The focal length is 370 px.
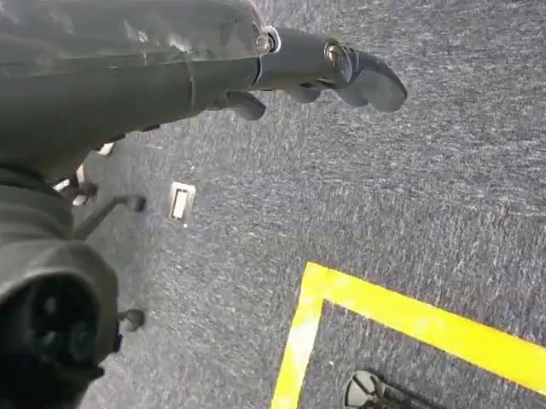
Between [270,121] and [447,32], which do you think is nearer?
[447,32]

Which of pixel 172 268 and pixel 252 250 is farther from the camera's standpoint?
pixel 172 268

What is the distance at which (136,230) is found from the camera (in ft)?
3.848

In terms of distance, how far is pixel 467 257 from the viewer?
528 millimetres

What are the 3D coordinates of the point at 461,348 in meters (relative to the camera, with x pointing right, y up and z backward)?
(0.274, -0.210, -0.514)

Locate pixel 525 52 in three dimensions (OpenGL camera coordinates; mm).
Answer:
(378, 229, -521)

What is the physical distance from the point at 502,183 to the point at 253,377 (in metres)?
0.608

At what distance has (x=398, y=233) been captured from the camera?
1.992 ft

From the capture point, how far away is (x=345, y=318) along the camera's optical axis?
0.650m

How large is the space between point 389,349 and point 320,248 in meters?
0.219

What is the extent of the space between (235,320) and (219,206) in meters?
0.275

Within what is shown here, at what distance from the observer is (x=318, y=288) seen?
27.51 inches

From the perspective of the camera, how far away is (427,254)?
57.0 cm

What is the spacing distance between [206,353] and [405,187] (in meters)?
0.613

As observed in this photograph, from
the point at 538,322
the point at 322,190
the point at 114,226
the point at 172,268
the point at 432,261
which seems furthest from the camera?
the point at 114,226

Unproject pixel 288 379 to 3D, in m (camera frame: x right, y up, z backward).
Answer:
(0.032, -0.342, -0.718)

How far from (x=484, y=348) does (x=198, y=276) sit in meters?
0.664

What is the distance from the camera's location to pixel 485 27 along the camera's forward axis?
563mm

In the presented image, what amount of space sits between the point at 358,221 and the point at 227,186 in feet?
1.230

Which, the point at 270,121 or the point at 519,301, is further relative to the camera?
the point at 270,121

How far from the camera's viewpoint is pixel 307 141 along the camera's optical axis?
2.520 ft

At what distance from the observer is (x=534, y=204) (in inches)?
19.00

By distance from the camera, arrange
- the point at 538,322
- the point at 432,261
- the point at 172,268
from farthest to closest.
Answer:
the point at 172,268
the point at 432,261
the point at 538,322
